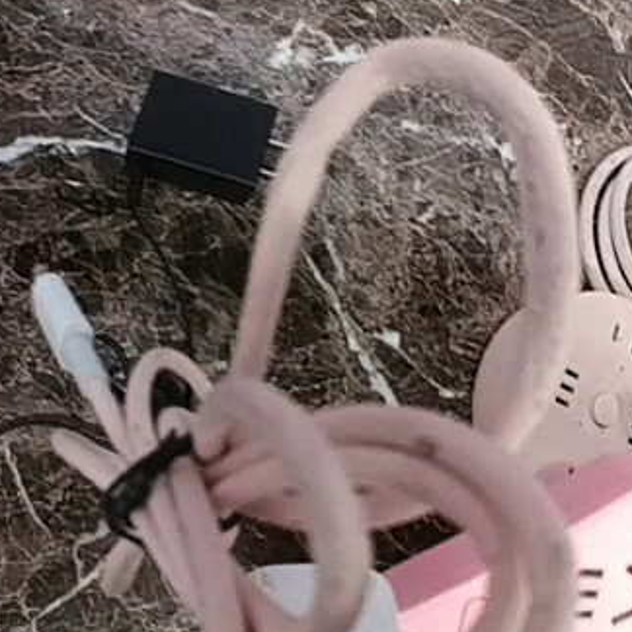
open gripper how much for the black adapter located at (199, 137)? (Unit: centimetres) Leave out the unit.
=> 4.7
